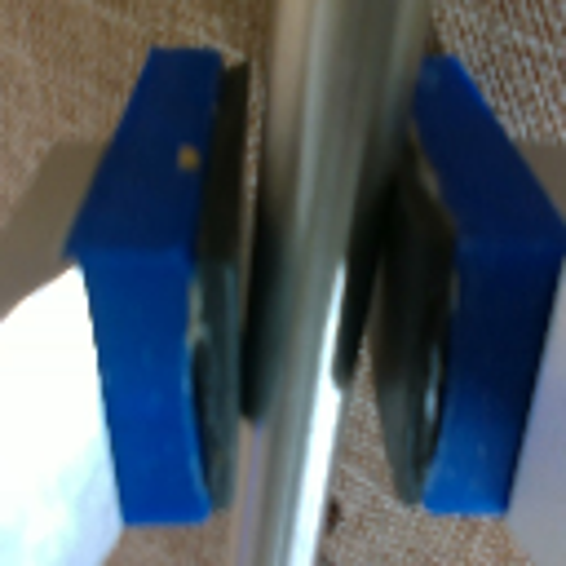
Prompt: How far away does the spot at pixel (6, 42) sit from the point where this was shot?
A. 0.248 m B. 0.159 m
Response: A

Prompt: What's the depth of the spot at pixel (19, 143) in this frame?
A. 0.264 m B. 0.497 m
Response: A

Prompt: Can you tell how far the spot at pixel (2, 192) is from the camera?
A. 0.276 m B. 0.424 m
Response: A

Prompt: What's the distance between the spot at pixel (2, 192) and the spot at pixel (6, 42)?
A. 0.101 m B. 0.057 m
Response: B

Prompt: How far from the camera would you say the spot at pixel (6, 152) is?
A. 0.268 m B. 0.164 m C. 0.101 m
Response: A

